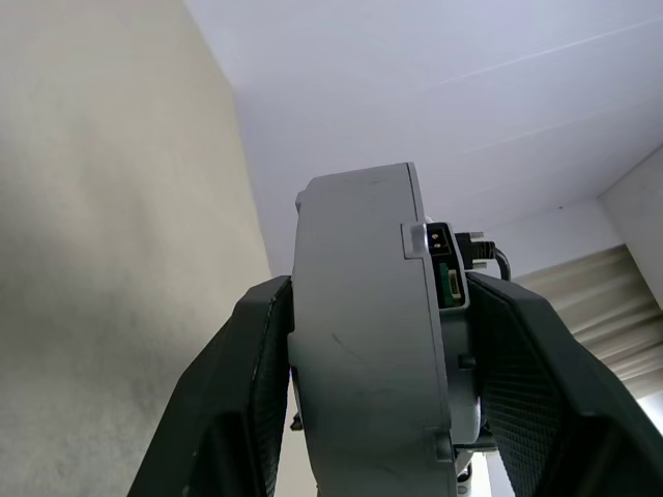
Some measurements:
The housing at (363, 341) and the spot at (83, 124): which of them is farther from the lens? spot at (83, 124)
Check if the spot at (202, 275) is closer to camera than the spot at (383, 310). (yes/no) No
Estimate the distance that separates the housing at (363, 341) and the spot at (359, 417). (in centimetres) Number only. 1.4
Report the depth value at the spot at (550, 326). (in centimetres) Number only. 6.9
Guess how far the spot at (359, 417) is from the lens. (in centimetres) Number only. 7.5
